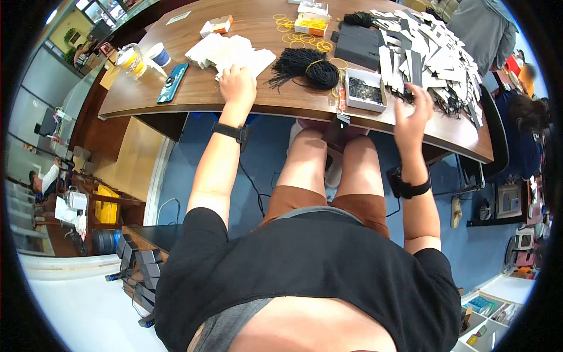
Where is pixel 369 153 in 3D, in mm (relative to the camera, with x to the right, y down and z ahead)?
(265, -52, 498)

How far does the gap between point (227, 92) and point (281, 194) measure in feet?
1.02

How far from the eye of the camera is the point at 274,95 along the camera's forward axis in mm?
413

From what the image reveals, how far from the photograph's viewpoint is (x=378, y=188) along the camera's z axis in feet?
1.57

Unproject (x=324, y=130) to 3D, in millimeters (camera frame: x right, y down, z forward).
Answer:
(130, -120, 527)

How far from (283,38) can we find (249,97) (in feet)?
0.94

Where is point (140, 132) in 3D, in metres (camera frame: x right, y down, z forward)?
(-1.328, -0.354, 1.307)

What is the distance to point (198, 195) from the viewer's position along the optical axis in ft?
1.05

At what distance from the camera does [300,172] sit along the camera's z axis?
509mm

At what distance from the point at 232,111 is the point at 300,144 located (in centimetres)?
24.0

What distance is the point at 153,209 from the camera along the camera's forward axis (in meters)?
1.13

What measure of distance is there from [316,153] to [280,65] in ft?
0.88

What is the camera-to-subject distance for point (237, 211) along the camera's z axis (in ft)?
3.70

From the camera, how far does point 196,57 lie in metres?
0.44

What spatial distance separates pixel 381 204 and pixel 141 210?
1618mm

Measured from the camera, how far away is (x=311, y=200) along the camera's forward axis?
1.630 feet

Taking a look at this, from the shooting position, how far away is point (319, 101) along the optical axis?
39.8cm

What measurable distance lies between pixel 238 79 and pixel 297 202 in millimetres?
349
